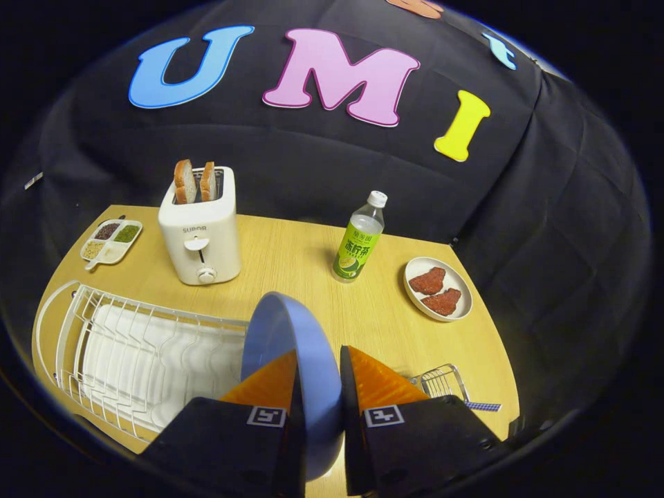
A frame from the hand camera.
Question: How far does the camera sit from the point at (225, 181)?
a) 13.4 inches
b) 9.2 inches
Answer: a) 13.4 inches

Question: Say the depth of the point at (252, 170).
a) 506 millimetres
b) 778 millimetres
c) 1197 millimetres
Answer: a) 506 millimetres

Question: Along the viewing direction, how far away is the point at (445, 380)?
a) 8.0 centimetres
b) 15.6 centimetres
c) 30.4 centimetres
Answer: c) 30.4 centimetres

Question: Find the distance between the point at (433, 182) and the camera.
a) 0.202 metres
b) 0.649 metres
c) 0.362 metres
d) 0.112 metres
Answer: b) 0.649 metres

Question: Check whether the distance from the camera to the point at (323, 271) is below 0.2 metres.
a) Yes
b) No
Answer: b) No

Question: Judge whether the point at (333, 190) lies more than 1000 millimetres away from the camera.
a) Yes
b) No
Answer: b) No

